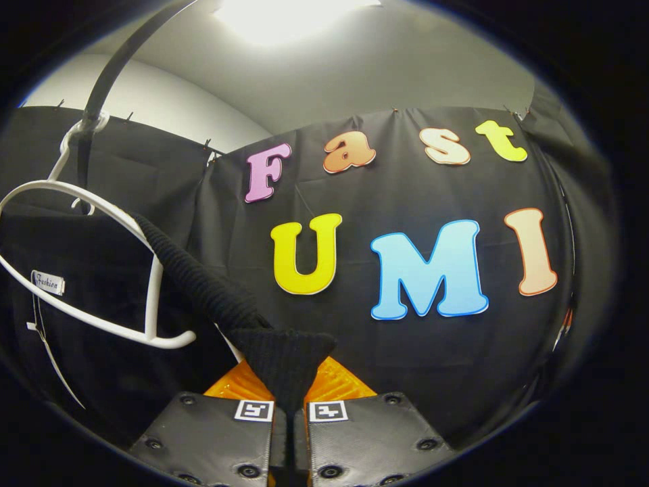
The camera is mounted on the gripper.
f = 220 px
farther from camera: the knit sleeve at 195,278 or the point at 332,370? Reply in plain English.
Of the knit sleeve at 195,278 and the point at 332,370, the one with the larger depth is the knit sleeve at 195,278.
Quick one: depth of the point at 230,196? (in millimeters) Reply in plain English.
The distance between the camera and the point at 230,196 comes out to 1100 millimeters.
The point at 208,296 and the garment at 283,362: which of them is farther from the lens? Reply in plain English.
Checking the point at 208,296 against the garment at 283,362, the farther from the camera turns out to be the point at 208,296.
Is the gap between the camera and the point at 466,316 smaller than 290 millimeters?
no
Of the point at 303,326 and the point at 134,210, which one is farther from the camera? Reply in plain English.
Checking the point at 134,210 against the point at 303,326, the farther from the camera turns out to be the point at 134,210.
